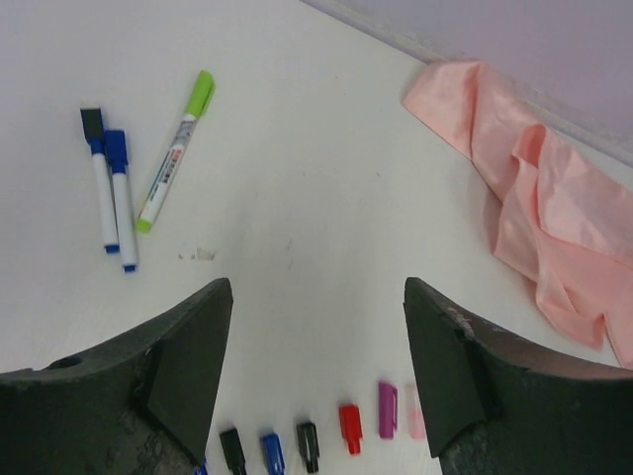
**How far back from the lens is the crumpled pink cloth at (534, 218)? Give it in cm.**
36.3 cm

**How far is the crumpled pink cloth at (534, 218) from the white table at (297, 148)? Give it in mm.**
232 mm

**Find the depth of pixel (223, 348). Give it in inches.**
5.5 in

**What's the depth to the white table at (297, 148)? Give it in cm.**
33.6 cm

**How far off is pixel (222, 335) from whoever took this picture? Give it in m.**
0.136 m

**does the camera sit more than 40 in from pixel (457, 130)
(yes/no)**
no

